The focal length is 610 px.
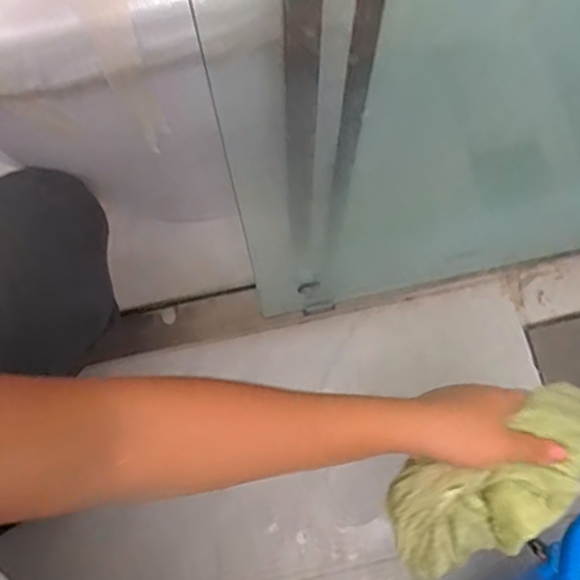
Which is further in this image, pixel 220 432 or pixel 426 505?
pixel 426 505

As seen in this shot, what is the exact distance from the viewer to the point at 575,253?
78.3 centimetres

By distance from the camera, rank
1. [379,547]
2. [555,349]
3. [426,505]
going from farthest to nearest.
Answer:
[555,349]
[379,547]
[426,505]

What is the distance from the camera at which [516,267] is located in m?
0.782

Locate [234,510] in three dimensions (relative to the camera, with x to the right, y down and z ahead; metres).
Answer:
(-0.066, 0.259, 0.716)

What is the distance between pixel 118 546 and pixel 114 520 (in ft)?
0.097

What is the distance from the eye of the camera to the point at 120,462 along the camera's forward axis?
1.127 ft

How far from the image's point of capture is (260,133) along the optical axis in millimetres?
465

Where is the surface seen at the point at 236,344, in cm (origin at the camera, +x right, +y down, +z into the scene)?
(-6.6, 6.7, 74.9)

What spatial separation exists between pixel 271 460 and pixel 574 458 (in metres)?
0.224

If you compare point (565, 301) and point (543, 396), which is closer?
point (543, 396)

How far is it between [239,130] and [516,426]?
0.297 metres

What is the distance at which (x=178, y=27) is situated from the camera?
344mm

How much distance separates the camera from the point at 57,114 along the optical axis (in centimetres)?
41.0

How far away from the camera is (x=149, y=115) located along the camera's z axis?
1.419 ft

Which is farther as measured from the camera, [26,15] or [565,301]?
[565,301]

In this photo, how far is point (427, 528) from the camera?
17.65 inches

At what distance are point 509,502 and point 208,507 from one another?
38.5cm

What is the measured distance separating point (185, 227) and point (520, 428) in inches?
18.61

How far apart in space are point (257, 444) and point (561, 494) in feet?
0.749

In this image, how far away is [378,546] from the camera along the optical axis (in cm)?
69.1

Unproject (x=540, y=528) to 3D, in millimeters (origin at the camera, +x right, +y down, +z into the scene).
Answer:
(177, 168, 437)

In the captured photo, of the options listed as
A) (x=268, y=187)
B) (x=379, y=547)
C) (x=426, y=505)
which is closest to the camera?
(x=426, y=505)
